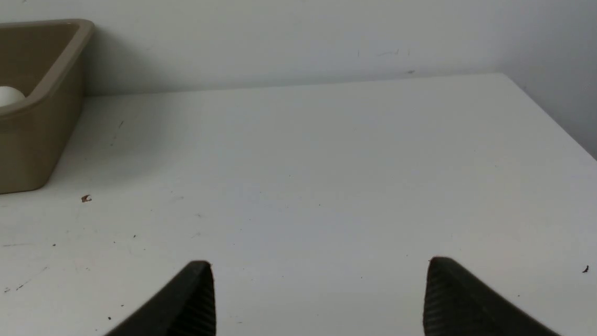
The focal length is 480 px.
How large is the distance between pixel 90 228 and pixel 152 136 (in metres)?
0.145

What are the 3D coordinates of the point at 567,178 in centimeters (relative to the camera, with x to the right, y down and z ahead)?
(23.0, 0.9, 40.6)

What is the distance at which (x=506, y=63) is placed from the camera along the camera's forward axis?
1.955 feet

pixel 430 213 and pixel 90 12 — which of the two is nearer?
pixel 430 213

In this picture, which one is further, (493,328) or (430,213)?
(430,213)

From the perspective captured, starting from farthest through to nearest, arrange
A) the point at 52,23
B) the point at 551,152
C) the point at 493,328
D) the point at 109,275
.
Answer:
the point at 52,23 → the point at 551,152 → the point at 109,275 → the point at 493,328

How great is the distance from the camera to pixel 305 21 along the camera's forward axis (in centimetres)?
54.8

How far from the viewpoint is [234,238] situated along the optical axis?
0.366 metres

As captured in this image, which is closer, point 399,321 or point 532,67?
point 399,321

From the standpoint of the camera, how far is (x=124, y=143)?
493mm

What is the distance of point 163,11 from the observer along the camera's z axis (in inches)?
20.89

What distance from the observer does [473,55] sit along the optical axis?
58.7cm

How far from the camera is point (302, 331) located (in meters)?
0.294

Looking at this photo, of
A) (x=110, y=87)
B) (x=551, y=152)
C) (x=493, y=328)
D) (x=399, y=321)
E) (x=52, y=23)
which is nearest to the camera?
(x=493, y=328)

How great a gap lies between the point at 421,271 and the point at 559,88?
42.6 cm

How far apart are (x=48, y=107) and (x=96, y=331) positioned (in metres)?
0.209

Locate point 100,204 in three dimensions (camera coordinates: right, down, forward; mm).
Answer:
(-170, 31, 411)

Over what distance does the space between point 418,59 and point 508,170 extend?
0.710ft

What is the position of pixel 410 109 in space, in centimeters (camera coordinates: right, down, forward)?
(12.3, -6.5, 52.4)

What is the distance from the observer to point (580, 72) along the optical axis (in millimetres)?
610

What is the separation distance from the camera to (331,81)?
0.596 meters

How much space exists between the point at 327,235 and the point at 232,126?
0.654ft

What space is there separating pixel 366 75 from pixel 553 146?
0.233m
